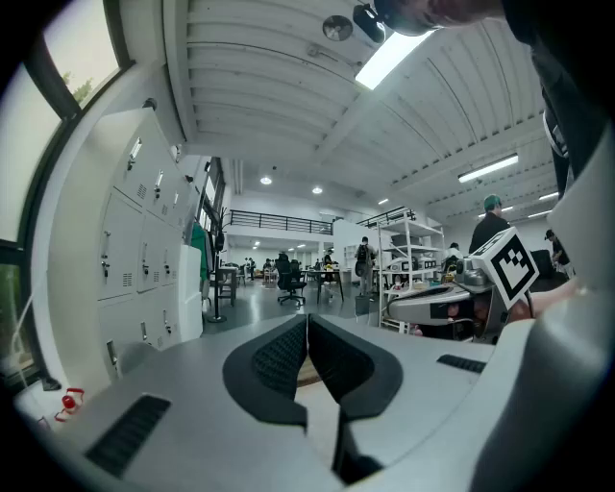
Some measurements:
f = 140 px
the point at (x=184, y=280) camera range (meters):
1.1
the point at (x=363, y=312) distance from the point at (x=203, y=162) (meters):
4.1
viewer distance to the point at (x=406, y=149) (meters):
1.9
